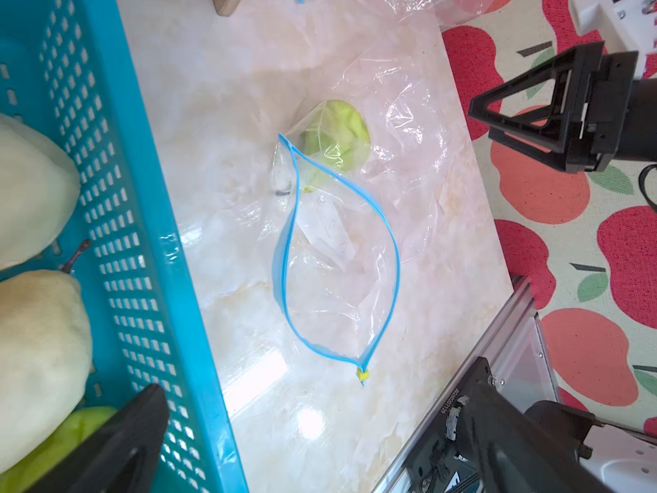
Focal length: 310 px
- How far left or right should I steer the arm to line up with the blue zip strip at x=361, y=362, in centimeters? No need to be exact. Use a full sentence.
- Lining my fingers up with the blue zip strip at x=361, y=362 takes a sideways move of 5 cm to the right.
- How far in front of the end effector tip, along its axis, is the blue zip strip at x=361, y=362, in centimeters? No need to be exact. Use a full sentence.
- Along where the gripper points, the separation between its tips and the blue zip strip at x=361, y=362 is 18 cm.
